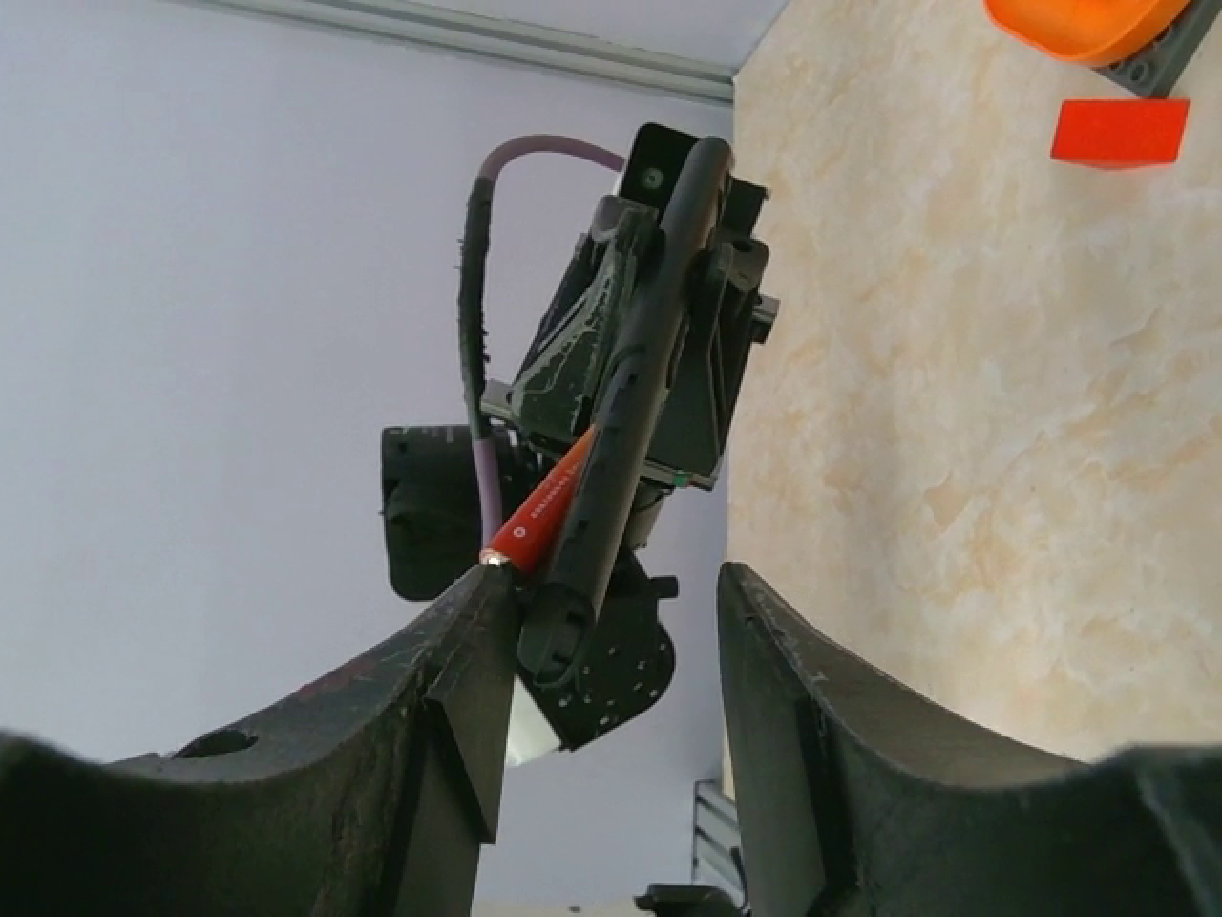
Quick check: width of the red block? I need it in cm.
2.8 centimeters
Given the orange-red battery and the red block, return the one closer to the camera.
the orange-red battery
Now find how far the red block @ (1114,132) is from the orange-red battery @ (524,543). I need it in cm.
34.1 centimeters
